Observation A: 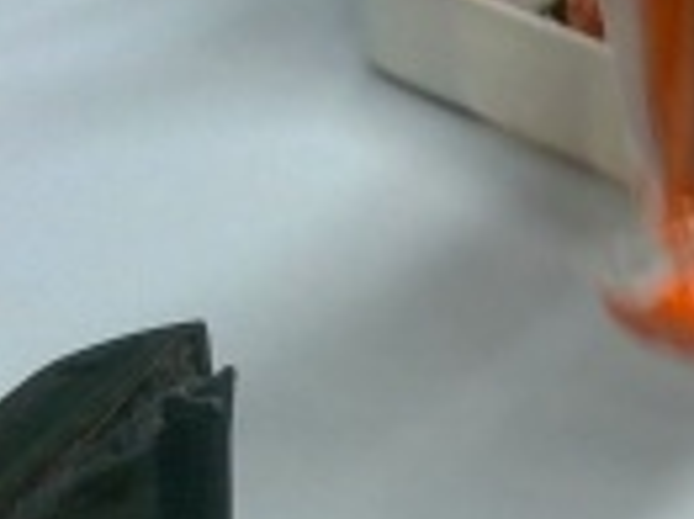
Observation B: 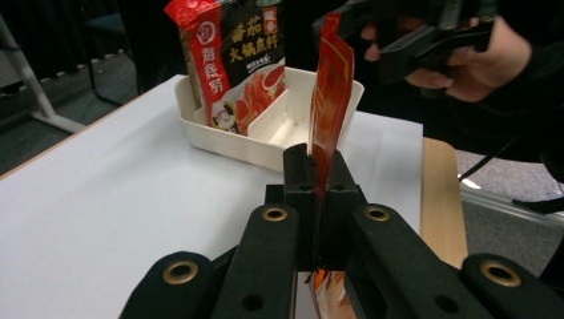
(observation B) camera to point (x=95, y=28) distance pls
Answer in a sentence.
The depth is 148.6 centimetres.
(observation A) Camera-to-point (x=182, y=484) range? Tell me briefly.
Depth: 9.1 centimetres.
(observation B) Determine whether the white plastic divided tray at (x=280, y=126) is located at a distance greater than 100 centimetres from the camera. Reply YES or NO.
NO
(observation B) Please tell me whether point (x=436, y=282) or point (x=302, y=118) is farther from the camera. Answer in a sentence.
Point (x=302, y=118) is the farther one.
